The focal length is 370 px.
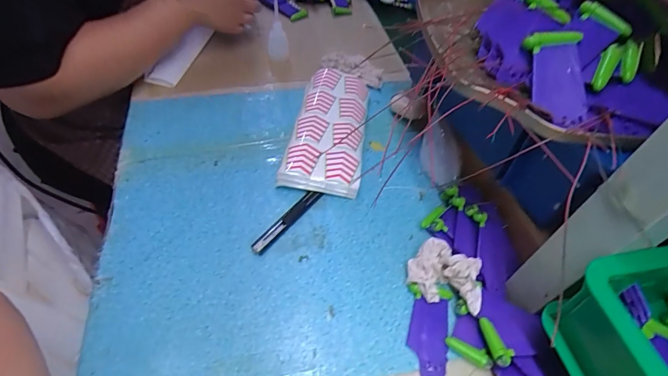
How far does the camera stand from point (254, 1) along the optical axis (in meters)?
0.594

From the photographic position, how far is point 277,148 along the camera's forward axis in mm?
502

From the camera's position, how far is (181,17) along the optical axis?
0.569 meters

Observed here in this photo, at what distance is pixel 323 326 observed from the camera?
14.16 inches

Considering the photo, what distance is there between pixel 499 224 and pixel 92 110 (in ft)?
1.981

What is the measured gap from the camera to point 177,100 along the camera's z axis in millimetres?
551

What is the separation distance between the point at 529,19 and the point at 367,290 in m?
0.292

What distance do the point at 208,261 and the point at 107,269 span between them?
0.323ft

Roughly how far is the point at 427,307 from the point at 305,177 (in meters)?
0.196

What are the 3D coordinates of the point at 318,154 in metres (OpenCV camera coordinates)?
(-0.019, -0.043, 0.469)

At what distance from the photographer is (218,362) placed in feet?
1.089

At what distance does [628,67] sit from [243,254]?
384 mm

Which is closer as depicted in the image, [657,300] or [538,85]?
[538,85]

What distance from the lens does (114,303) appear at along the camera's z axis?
1.173 feet

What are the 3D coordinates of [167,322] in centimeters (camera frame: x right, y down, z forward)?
(-15.7, 12.7, 35.2)

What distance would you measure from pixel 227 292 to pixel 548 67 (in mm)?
352

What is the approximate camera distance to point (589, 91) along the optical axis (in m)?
0.293

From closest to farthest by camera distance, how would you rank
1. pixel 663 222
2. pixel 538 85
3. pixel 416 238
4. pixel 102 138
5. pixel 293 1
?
pixel 663 222
pixel 538 85
pixel 416 238
pixel 102 138
pixel 293 1

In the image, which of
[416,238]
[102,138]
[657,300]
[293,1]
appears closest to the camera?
[657,300]

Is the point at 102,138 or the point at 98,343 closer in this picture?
the point at 98,343

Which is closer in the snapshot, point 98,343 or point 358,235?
point 98,343

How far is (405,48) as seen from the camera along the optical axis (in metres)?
0.358

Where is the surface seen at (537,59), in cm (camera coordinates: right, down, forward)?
(16.5, -10.4, 30.3)
